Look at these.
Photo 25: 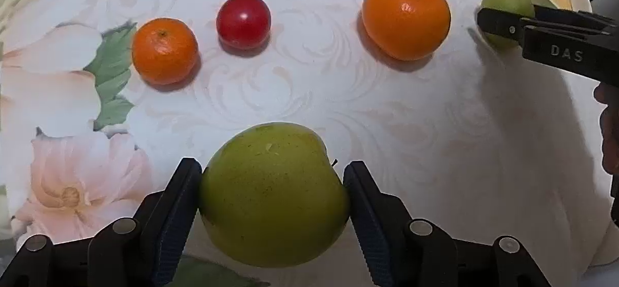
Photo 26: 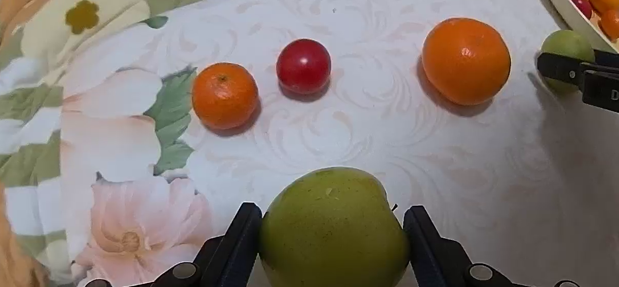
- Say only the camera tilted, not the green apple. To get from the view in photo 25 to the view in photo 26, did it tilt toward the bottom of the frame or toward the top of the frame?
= toward the top of the frame
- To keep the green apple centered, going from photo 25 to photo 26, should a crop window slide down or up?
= down
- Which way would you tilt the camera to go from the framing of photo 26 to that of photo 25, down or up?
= down
